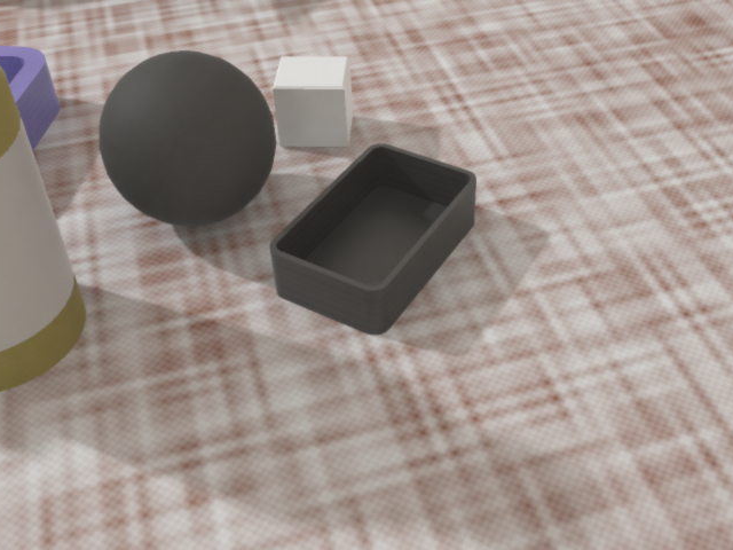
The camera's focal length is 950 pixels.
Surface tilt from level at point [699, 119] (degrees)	0
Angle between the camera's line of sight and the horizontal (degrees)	43
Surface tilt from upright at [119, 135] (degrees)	28
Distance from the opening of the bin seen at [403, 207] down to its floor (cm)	1.6
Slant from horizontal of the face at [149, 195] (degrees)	87
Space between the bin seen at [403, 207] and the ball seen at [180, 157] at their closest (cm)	1.9
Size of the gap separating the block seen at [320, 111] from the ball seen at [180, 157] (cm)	1.4
